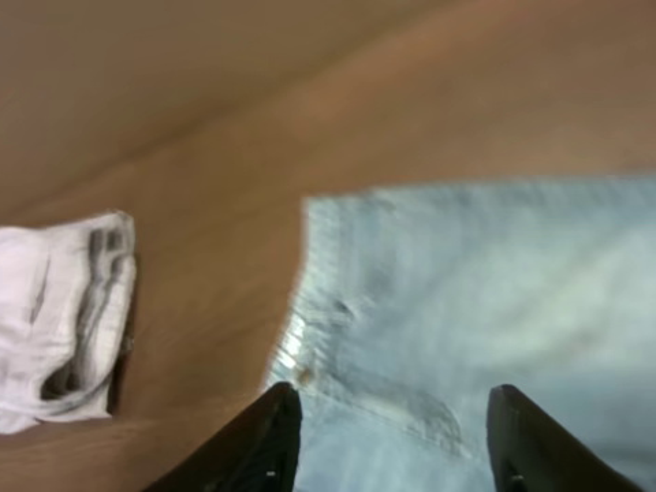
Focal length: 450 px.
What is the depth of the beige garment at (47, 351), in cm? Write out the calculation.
Real size ≈ 25.7 cm
Opposite edges: (47, 228), (47, 420)
Size in pixels = 420 − 228 = 192 px
Depth = focal length × real size / size in pixels = 450 × 25.7 / 192 = 60.2 cm
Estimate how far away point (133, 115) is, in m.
0.59
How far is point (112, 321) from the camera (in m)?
0.56
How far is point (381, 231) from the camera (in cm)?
46.4
